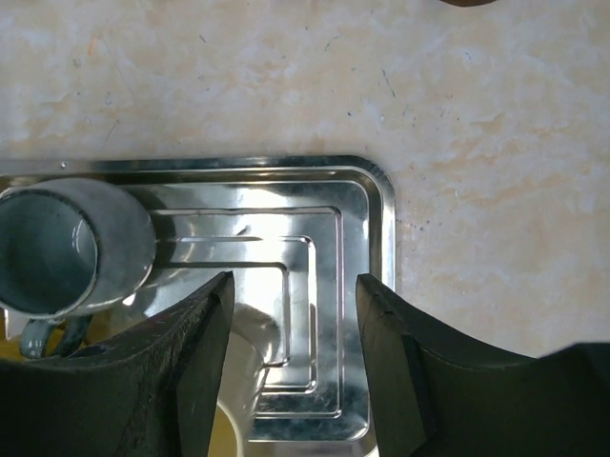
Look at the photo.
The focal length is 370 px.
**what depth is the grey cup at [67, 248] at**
281 mm.

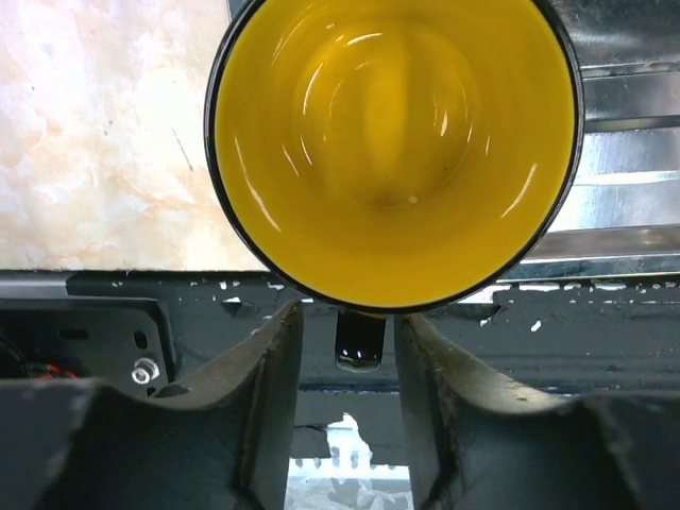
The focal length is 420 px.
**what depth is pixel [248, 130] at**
115 mm.

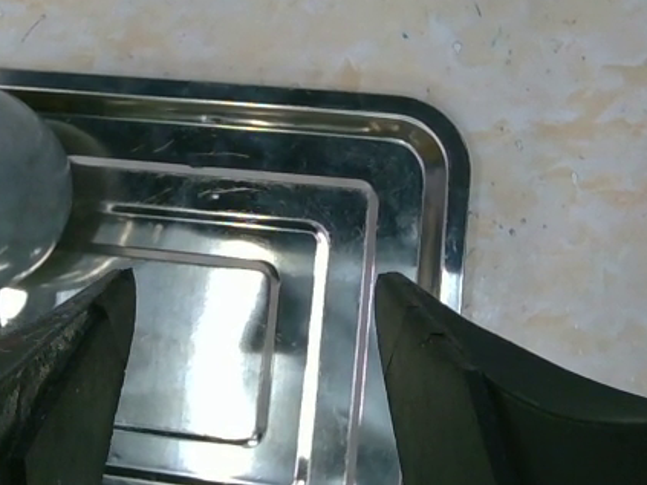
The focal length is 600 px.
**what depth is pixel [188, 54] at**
295 mm.

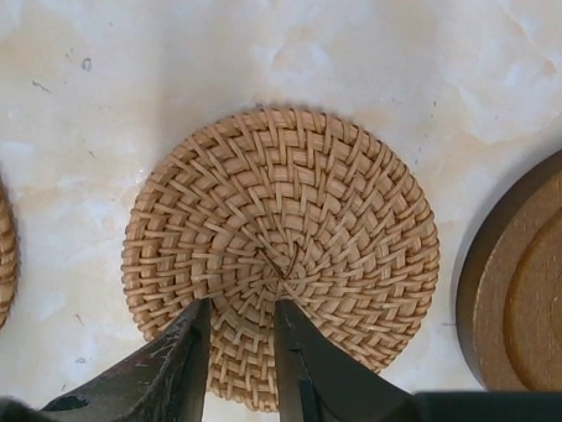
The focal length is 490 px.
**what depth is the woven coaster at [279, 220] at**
146 mm.

